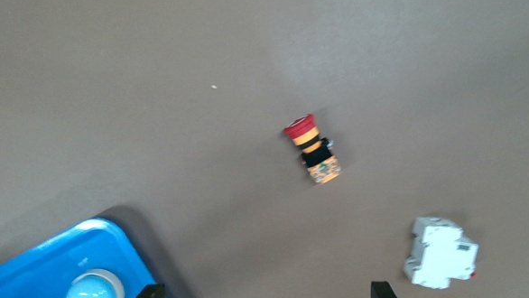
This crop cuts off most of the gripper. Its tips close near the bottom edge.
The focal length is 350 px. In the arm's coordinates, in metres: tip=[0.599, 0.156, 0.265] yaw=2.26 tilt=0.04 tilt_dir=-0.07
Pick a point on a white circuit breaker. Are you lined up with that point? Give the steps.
White circuit breaker: at (444, 255)
Going straight down, the gripper lands at: (285, 179)
Offset right in the picture ~ 0.189 m
Offset up in the picture ~ -0.087 m
Picture right, in the arm's axes = (cos(yaw), sin(yaw)) = (cos(2.26), sin(2.26)) = (-0.636, 0.772)
Picture up, in the arm's axes = (-sin(yaw), cos(yaw)) = (-0.772, -0.636)
Move = offset right * picture right + offset up * picture up = 0.189 * (-0.636, 0.772) + (-0.087) * (-0.772, -0.636) = (-0.053, 0.201) m
Goal = tip + move = (0.599, 0.156) + (-0.053, 0.201) = (0.546, 0.357) m
Distance to move = sqrt((-0.053)**2 + 0.201**2) = 0.208 m
Lined up (within 0.02 m)? 0.208 >= 0.02, so no
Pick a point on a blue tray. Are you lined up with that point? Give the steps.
Blue tray: at (37, 278)
Going straight down, the gripper lands at: (285, 179)
Offset right in the picture ~ -0.321 m
Offset up in the picture ~ -0.127 m
Picture right, in the arm's axes = (cos(yaw), sin(yaw)) = (cos(2.26), sin(2.26)) = (-0.636, 0.772)
Picture up, in the arm's axes = (-sin(yaw), cos(yaw)) = (-0.772, -0.636)
Move = offset right * picture right + offset up * picture up = -0.321 * (-0.636, 0.772) + (-0.127) * (-0.772, -0.636) = (0.302, -0.167) m
Goal = tip + move = (0.599, 0.156) + (0.302, -0.167) = (0.901, -0.011) m
Distance to move = sqrt(0.302**2 + (-0.167)**2) = 0.345 m
Lined up (within 0.02 m)? 0.345 >= 0.02, so no
